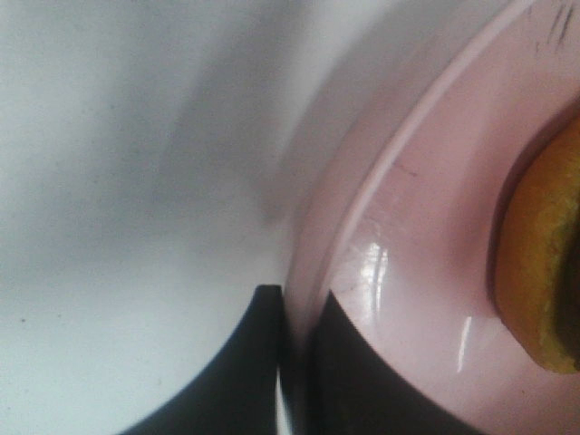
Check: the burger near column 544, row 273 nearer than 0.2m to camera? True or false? True.
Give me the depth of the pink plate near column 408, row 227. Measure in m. The distance from the camera to the pink plate near column 408, row 227 is 0.121m.
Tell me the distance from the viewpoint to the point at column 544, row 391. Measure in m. Relative to the camera, the point at column 544, row 391 sits at a depth of 0.155m.
